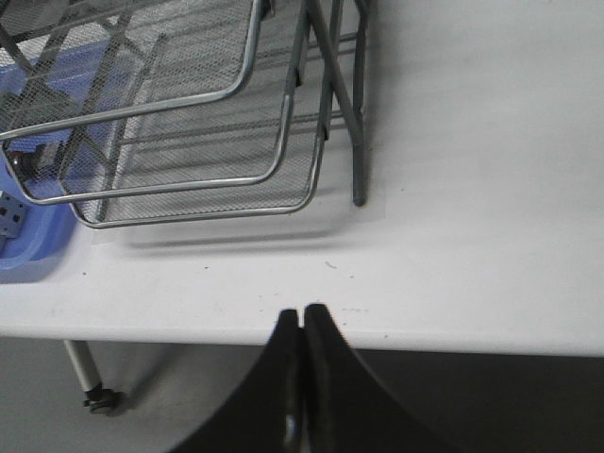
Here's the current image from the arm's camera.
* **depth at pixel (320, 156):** 34 cm
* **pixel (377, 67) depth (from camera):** 46 cm
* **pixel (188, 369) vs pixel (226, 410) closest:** pixel (226, 410)
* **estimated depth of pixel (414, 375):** 99 cm
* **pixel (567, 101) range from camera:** 37 cm
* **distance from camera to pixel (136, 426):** 124 cm
